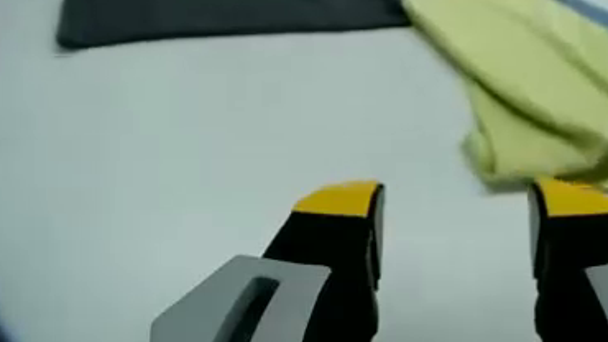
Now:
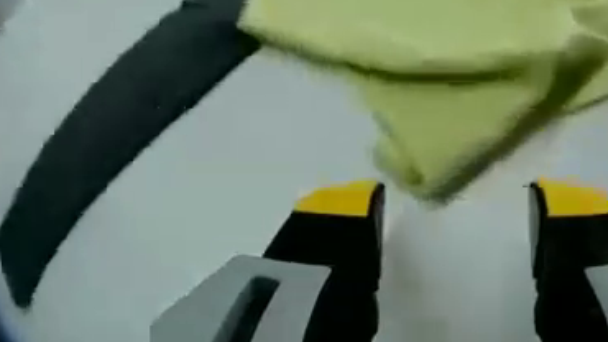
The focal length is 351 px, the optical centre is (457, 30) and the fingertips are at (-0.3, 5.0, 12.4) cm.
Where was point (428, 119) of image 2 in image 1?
[511, 137]
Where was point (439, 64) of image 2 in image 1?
[533, 108]
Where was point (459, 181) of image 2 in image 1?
[512, 187]
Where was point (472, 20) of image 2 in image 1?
[565, 95]
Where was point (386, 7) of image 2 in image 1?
[511, 54]
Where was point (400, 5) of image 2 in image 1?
[521, 58]
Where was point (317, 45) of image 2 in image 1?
[454, 49]
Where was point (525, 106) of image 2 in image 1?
[577, 165]
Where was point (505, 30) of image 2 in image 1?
[585, 112]
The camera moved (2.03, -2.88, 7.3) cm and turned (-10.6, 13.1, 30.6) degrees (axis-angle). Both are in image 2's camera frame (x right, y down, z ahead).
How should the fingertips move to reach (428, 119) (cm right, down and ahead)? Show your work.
In image 1: (511, 137)
Lens distortion: small
Corrected for the turn = (511, 137) rotated by (10.6, -13.1, -30.6) degrees = (461, 51)
Parallax in y = 51 − 119 = -68 px
Pixels from centre = 51 − 30 = 21 px
Depth = (focal length × move down − pixels from centre × move ahead) / parallax = (351 × (-2.88) − 21 × 7.3) / (-68) = (-1010.88 − 153.3) / (-68) = -1164.18 / (-68) = 17.1 cm
Right of the camera = (x − centre x) × depth / focal length = (428 − 457) × 17.1 / 351 = -1.4 cm
Down from the camera = (y − centre y) × depth / focal length = (119 − 30) × 17.1 / 351 = 4.3 cm
From the fingertips = (right, down, depth) − fingertips = (-1.4, 4.3, 17.1) − (-0.3, 5.0, 12.4) = (-1.1, -0.7, 4.7) cm
Would closing now pinch that exact spot? no
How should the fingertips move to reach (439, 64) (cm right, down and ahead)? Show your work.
In image 1: (533, 108)
Lens distortion: small
Corrected for the turn = (533, 108) rotated by (10.6, -13.1, -30.6) degrees = (466, 17)
Parallax in y = 17 − 64 = -47 px
Pixels from centre = 17 − 30 = -13 px
Depth = (focal length × move down − pixels from centre × move ahead) / parallax = (351 × (-2.88) − (-13) × 7.3) / (-47) = (-1010.88 − (-94.9)) / (-47) = -915.98 / (-47) = 19.5 cm
Right of the camera = (x − centre x) × depth / focal length = (439 − 457) × 19.5 / 351 = -1.0 cm
Down from the camera = (y − centre y) × depth / focal length = (64 − 30) × 19.5 / 351 = 1.9 cm
From the fingertips = (right, down, depth) − fingertips = (-1.0, 1.9, 19.5) − (-0.3, 5.0, 12.4) = (-0.7, -3.1, 7.1) cm
Would closing now pinch that exact spot? no
